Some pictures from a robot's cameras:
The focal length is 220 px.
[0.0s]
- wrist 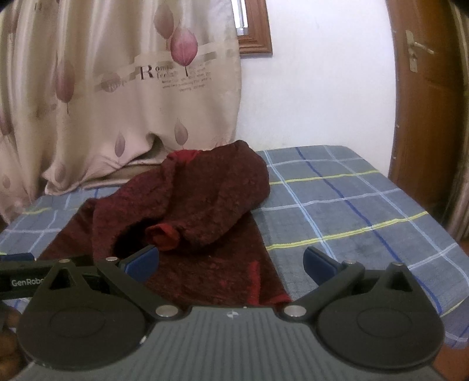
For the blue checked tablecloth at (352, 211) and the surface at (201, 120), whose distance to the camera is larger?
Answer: The surface at (201, 120), it's more distant.
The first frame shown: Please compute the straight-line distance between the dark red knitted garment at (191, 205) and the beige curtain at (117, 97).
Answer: 49.3cm
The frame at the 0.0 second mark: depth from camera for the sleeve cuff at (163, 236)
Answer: 27.3cm.
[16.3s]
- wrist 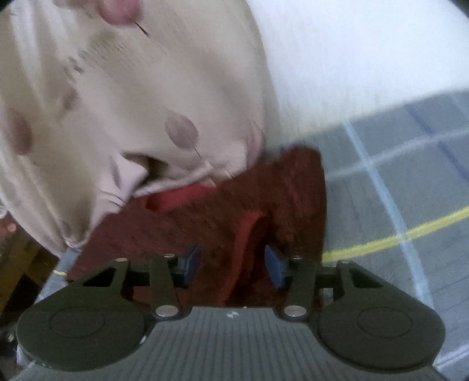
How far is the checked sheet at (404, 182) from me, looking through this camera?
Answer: The checked sheet at (404, 182) sits about 16.7cm away.
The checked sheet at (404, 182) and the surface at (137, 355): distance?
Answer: Somewhere around 24.1cm.
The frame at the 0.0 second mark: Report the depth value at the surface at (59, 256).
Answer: 27.5cm or so.
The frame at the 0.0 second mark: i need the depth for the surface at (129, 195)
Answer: Roughly 41.7cm from the viewpoint.
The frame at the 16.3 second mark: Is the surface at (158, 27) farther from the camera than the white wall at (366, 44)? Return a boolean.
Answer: True
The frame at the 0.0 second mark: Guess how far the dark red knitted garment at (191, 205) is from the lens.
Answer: The dark red knitted garment at (191, 205) sits about 38.9cm away.
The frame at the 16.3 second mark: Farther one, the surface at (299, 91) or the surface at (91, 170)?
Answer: The more distant is the surface at (91, 170).
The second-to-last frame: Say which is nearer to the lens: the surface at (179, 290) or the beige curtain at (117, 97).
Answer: I'd say the surface at (179, 290).
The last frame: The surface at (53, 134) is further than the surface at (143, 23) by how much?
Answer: It's 15.5cm farther away.
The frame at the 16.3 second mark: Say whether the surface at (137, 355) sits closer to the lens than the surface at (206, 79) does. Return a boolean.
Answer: True
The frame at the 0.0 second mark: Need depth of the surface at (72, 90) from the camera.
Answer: Its depth is about 47.6cm.
